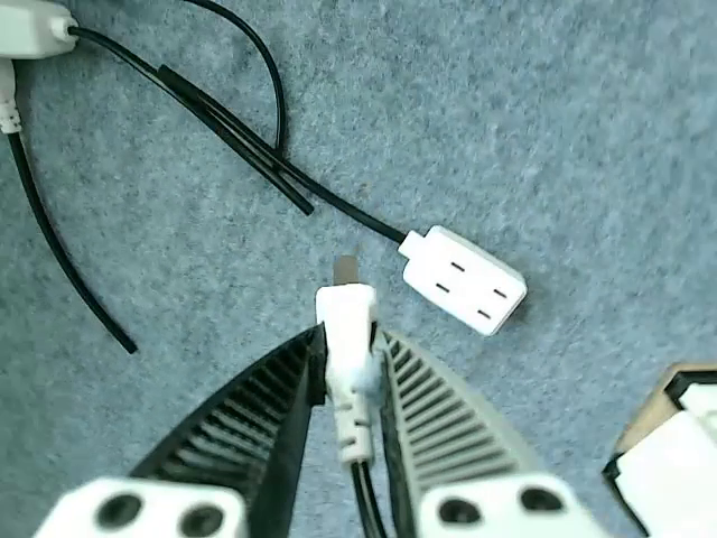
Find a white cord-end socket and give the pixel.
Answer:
(466, 280)

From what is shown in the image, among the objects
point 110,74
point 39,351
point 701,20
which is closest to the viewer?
point 701,20

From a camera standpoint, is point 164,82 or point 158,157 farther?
point 158,157

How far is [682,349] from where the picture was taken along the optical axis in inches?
9.17

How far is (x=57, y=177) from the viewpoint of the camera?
0.257 metres

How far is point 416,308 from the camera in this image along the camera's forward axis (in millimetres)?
248

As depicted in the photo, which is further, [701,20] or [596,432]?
[596,432]

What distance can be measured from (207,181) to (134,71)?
2.28 inches

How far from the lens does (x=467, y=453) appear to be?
8.6 centimetres

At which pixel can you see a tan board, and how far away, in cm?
(644, 423), 25.0 cm

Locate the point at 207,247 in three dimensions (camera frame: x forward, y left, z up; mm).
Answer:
(256, 76, 11)

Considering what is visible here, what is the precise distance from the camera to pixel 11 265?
279 mm

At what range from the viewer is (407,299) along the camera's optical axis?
0.247 metres

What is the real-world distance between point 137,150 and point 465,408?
21.3cm

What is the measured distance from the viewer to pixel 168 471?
0.270 ft

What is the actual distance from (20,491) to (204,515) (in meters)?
0.354

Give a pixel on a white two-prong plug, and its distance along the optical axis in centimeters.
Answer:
(344, 325), 13.1 centimeters

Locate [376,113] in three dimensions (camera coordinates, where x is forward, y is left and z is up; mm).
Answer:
(222, -8, 68)

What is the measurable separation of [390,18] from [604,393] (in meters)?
0.199

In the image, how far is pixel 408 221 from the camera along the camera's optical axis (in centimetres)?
23.5
